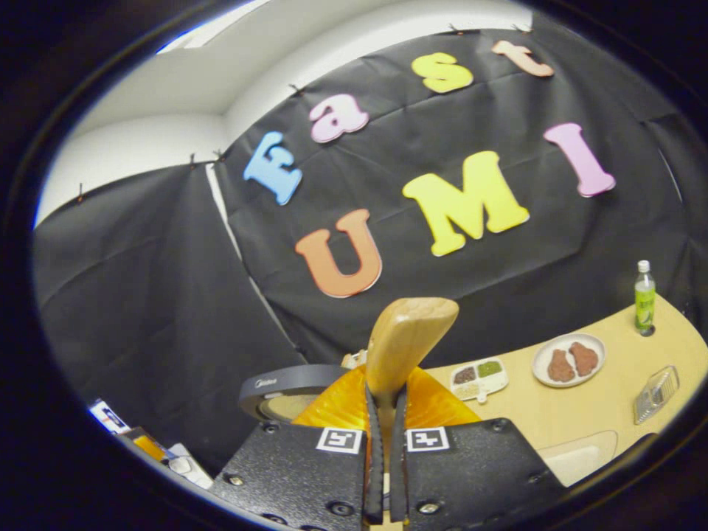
Operator: From where this photo was taken, how far away is pixel <451, 265>? (in centimetres) Answer in JSON.
Robot: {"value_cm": 71.3}
Operator: By how much does the camera's distance to pixel <229, 231> exceed its distance to the handle at <405, 343>? (in centimetres) Answer in JSON.
Robot: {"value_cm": 85.9}
Operator: depth check: the plate at <568, 360> vs the small divided dish at <478, 377>, which is farther
Answer in JSON.
Robot: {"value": "small divided dish"}
Operator: is pixel <519, 297> nearer to camera compared to pixel <314, 121>
Answer in JSON.
Robot: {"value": true}
Operator: Any idea how far the small divided dish at <478, 377> is from pixel <451, 265>? (in centimetres) Answer in JSON.
Robot: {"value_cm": 40.8}
Operator: Compared with pixel <275, 105>, is pixel <563, 224> farther from the camera? Answer in JSON.
Robot: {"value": false}
